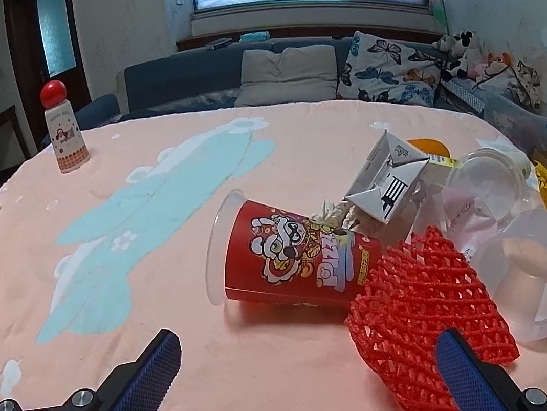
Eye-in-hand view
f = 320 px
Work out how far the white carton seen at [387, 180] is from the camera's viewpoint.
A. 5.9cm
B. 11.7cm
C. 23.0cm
C
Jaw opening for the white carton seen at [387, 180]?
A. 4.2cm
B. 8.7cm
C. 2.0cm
A
